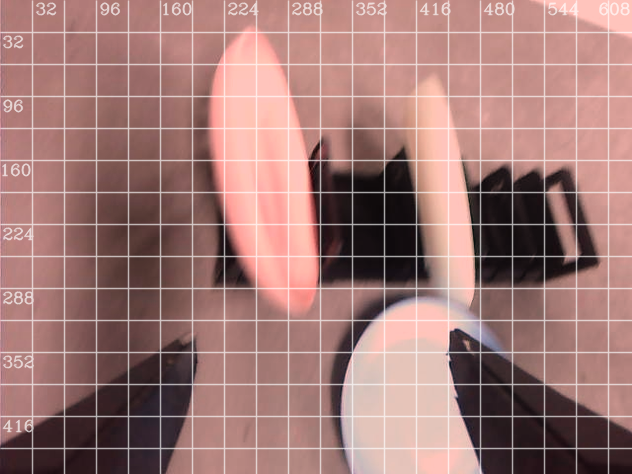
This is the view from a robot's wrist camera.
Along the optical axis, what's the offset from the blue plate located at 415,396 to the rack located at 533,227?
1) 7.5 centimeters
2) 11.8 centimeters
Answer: 1
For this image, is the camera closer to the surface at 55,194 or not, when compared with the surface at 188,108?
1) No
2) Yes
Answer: 2
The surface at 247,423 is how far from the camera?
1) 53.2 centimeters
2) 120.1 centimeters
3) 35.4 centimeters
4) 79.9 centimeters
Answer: 3
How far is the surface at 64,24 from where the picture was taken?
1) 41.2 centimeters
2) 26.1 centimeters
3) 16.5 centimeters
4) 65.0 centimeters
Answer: 1
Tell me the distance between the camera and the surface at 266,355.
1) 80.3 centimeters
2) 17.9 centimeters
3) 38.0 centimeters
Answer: 3
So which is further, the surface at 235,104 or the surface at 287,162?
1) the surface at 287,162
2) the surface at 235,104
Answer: 1
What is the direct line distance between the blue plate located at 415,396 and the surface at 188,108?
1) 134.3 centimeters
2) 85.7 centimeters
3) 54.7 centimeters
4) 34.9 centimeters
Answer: 4
